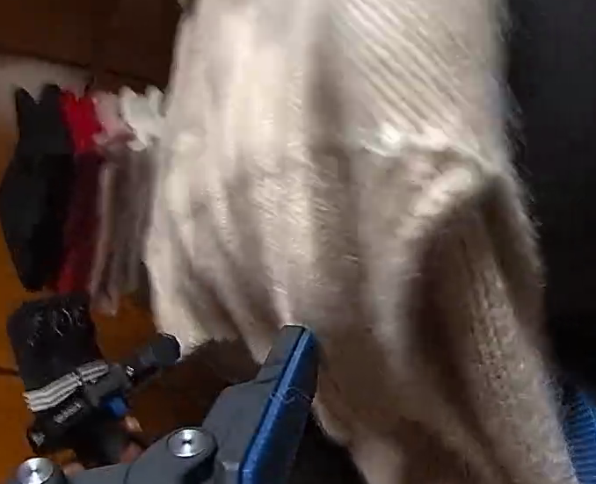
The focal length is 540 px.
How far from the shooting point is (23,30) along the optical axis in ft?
3.872

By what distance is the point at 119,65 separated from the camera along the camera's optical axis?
1.266 meters

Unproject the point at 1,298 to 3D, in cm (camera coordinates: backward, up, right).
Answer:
(-114.4, -14.8, -71.9)

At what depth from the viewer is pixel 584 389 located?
0.284 ft

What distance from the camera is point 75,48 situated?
1228 mm

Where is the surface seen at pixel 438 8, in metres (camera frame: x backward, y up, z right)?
(-0.088, 0.042, 0.024)

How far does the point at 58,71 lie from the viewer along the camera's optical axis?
121.6cm

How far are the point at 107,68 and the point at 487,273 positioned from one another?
1.349 m

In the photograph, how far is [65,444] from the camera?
38.4 cm

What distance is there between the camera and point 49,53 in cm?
120.5

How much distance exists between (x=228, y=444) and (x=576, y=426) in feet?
0.205

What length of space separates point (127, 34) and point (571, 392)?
4.583 ft

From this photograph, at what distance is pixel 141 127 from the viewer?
2.214ft

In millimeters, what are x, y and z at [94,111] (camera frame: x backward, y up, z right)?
(-669, 162, -278)

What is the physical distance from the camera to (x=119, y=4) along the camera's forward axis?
4.147 feet

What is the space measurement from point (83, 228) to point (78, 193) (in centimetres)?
5.6

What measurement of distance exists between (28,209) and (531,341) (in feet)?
2.365
